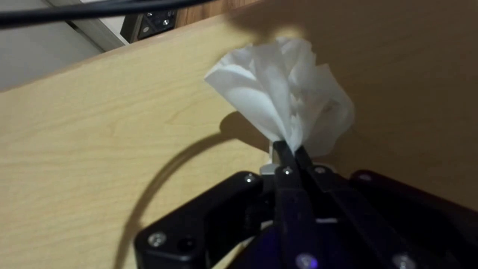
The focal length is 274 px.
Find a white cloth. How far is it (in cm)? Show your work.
Location: (276, 90)
Edge pixels: (242, 47), (339, 137)
Apparent size = √((339 − 242)² + (137 − 47)²) = 132 px
Actual size ≈ 7.7 cm
Distance = focal length × actual size ÷ apparent size = 274 × 7.7 ÷ 132 = 16.0 cm
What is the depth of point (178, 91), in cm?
25.0
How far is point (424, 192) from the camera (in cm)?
11.1
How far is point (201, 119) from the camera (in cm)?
22.4
